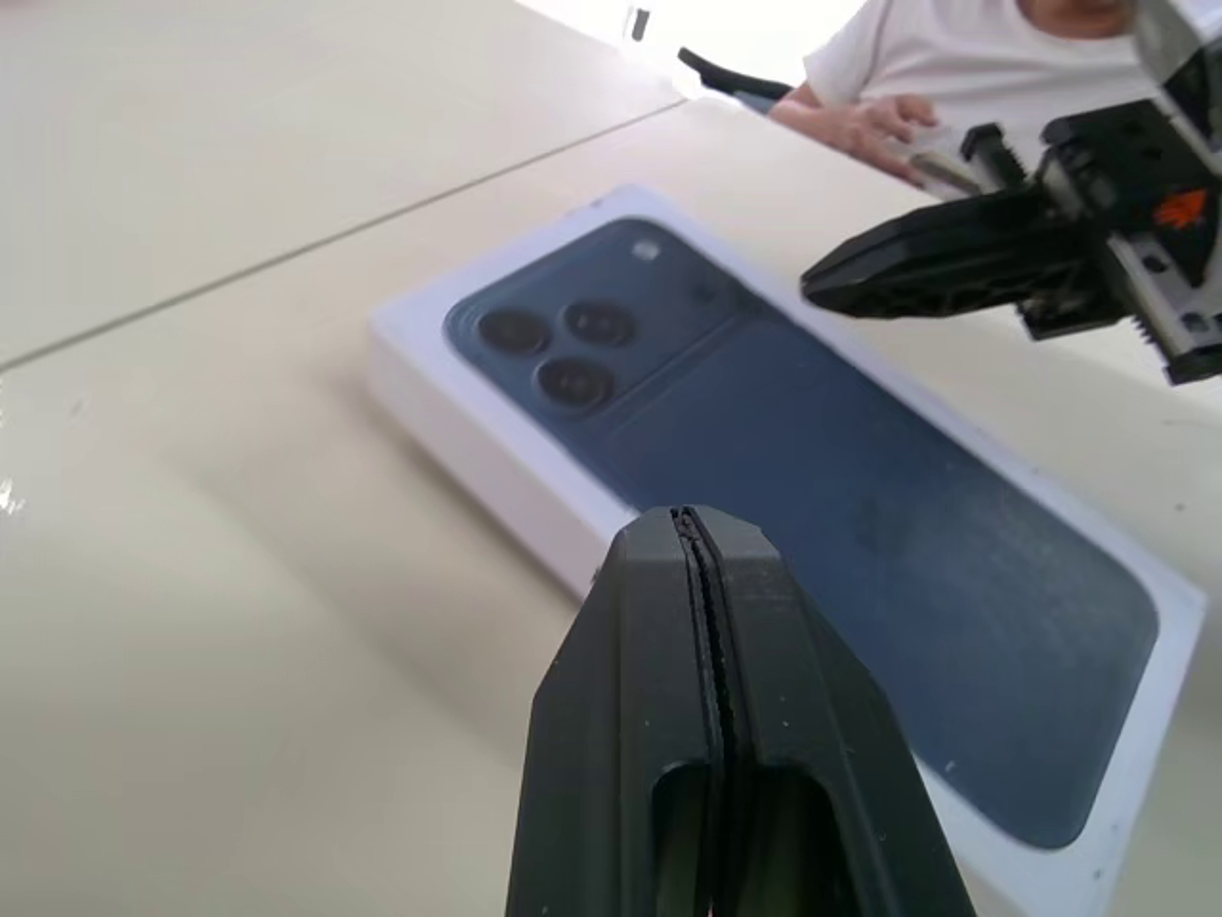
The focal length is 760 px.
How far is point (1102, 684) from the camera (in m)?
0.159
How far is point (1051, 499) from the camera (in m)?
0.193
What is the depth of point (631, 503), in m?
0.158
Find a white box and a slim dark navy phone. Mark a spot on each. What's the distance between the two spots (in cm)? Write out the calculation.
White box: at (506, 459), depth ≈ 16.5 cm
Slim dark navy phone: at (1003, 635), depth ≈ 15.7 cm
Difference across the image ≈ 11.2 cm
Depth difference = 16.5 - 15.7 = 0.8 cm
Straight-line distance = √(difference across the image² + depth difference²) = √(11.2² + 0.8²) = 11.2 cm
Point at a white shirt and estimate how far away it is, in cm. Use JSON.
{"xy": [969, 56], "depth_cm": 87.2}
